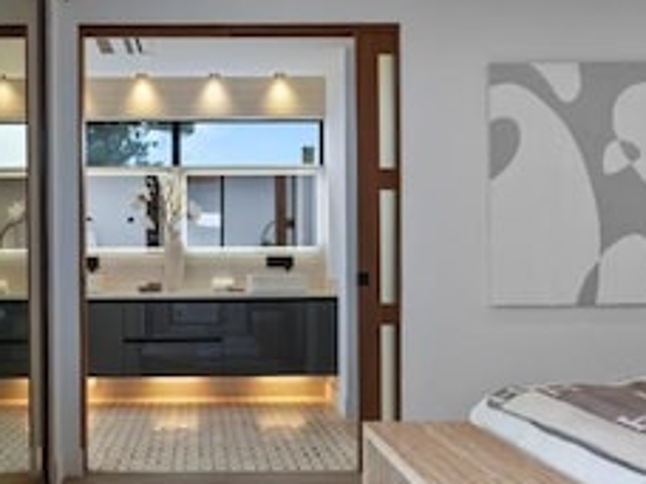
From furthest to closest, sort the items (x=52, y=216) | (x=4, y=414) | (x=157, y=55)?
(x=157, y=55) > (x=52, y=216) > (x=4, y=414)

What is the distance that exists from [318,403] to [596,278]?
269cm

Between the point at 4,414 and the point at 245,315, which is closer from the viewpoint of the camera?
the point at 4,414

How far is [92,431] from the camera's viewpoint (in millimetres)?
5654

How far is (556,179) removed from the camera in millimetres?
4914

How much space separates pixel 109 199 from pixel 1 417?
13.4 ft

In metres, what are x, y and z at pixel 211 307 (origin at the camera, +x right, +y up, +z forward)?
(-0.86, -0.50, 6.81)

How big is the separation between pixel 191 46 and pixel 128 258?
1.79 m

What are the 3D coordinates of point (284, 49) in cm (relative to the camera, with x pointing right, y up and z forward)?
(-30, 137, 663)

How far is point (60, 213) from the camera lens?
178 inches

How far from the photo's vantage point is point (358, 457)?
4.93 meters

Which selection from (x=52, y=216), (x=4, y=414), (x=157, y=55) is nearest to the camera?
(x=4, y=414)

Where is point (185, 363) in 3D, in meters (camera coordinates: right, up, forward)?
(-1.06, -0.92, 6.79)

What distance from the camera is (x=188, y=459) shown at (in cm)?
485

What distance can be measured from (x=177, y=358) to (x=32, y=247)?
2990 millimetres

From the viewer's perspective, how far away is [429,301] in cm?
482

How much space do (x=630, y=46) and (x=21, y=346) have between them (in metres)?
3.44

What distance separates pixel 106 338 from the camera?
6707mm

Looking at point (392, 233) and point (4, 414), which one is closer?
point (4, 414)

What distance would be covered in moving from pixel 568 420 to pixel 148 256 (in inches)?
193

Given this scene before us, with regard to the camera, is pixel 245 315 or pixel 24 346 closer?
pixel 24 346

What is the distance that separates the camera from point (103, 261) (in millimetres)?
7190

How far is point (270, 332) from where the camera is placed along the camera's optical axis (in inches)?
270
